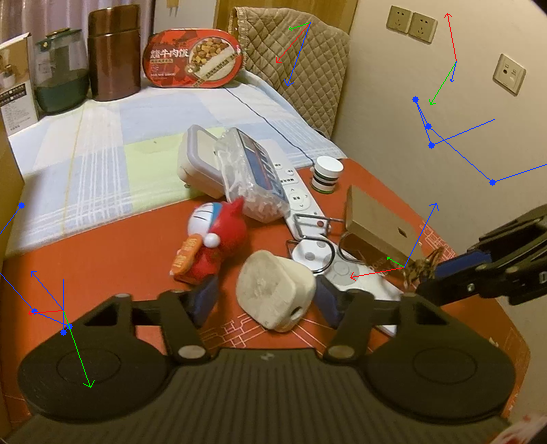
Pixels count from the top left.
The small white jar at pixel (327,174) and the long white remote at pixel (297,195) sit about 4.4 cm from each other.
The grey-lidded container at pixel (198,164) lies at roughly 20.8 cm from the camera.
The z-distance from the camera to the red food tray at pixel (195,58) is 42.9 cm.
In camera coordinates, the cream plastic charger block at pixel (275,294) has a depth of 14.9 cm.
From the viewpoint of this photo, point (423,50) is 53.0 cm away.
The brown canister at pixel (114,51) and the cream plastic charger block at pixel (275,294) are 49.1 cm apart.
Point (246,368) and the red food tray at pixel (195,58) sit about 53.6 cm from each other.
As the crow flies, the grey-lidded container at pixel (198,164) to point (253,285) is 11.1 cm.
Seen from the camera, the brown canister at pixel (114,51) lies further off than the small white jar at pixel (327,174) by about 6.7 cm.
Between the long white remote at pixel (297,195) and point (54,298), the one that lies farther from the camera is the long white remote at pixel (297,195).
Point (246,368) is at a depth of 5.4 cm.
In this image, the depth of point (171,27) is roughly 73.1 cm.
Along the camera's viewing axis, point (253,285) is 16.1 cm out.
